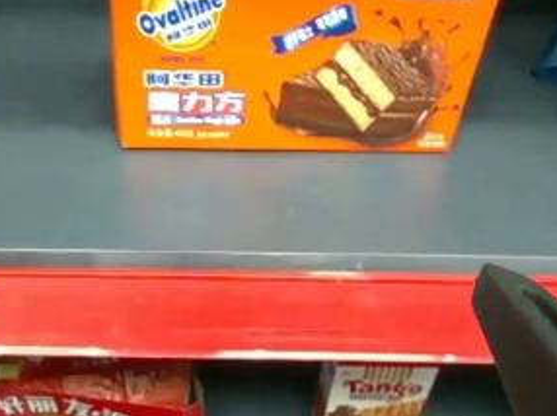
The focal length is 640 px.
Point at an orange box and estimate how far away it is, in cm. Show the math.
Pixel: (295, 49)
Edges: (113, 50), (482, 50)
Apparent span = 482 - 113 = 369 px
True span ≈ 17.5 cm
Depth = focal length * true span / apparent span = 640 * 17.5 / 369 = 30.4 cm
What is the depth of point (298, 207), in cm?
30.6
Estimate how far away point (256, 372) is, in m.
0.745
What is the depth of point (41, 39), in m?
0.467
